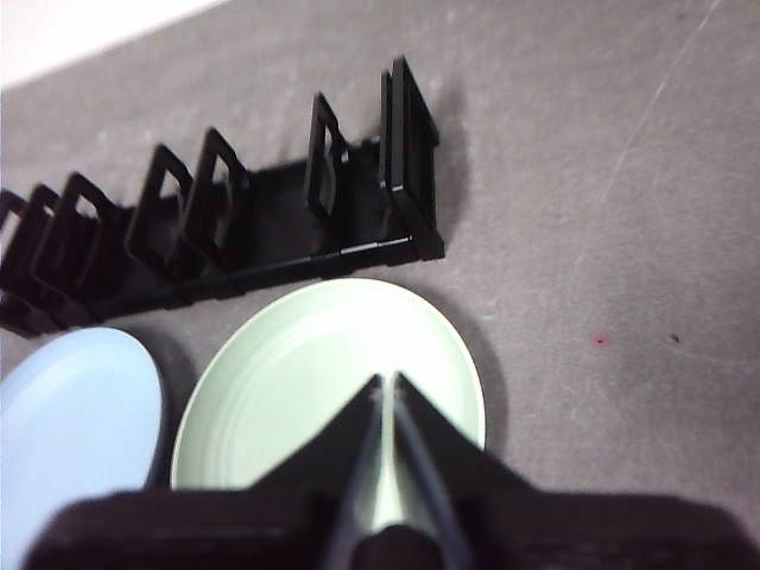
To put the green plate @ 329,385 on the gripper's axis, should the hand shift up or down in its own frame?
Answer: Down
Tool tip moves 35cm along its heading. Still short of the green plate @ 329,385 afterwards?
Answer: No
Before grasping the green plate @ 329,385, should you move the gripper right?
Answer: No
